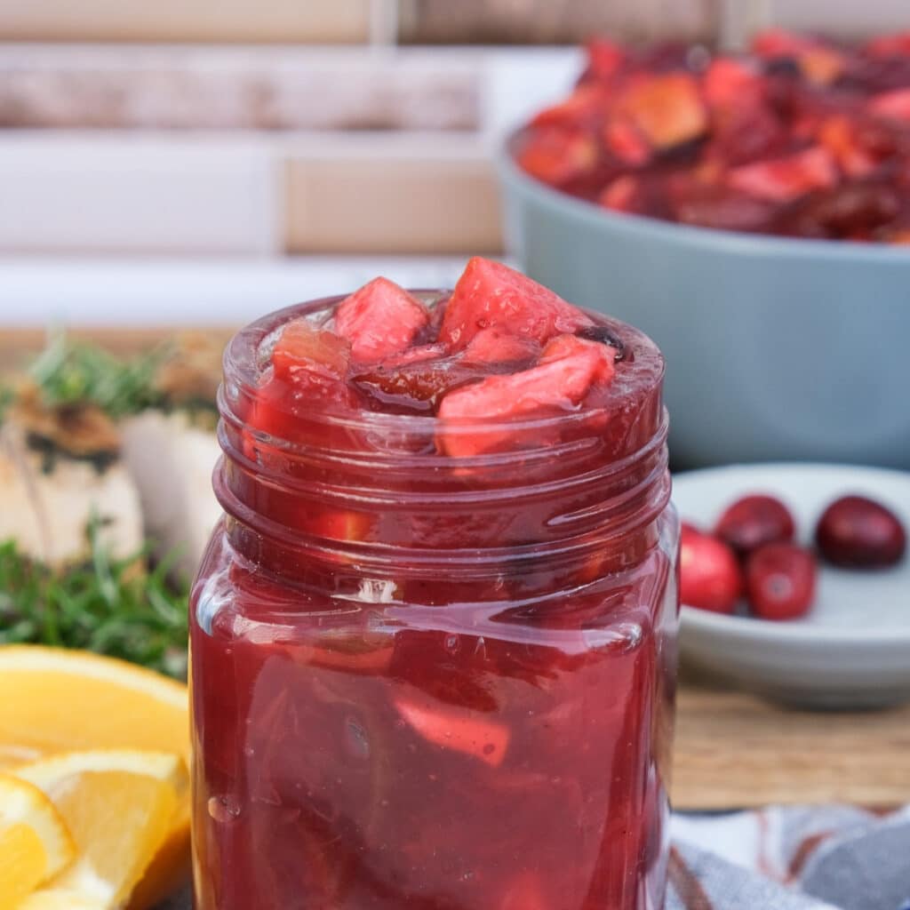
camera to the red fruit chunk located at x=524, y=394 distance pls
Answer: 28.0 cm from the camera.
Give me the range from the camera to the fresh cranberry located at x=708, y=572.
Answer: Looks like 40.7 cm.
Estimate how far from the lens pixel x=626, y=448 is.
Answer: Estimated at 28.9 cm.
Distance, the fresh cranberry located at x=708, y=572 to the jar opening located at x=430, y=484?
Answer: About 14.1 cm.
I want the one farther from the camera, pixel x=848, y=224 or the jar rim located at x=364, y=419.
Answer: I think pixel x=848, y=224.
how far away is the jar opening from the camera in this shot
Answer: It's 27.9 cm away.
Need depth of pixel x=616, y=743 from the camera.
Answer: I'd say 29.4 cm.
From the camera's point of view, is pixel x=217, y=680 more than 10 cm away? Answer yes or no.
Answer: yes
